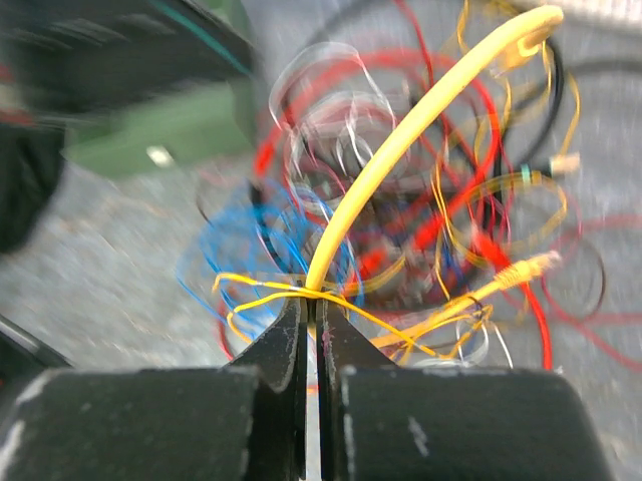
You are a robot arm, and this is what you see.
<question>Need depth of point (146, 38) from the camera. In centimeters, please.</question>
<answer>13.1 centimeters</answer>
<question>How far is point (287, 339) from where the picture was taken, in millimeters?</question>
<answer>93 millimeters</answer>
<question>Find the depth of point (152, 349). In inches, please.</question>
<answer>15.4 inches</answer>
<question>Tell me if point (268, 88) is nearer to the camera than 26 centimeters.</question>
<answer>No</answer>
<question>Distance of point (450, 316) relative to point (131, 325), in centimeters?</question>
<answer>31.5 centimeters</answer>
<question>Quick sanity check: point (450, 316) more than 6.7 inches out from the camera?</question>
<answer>Yes</answer>
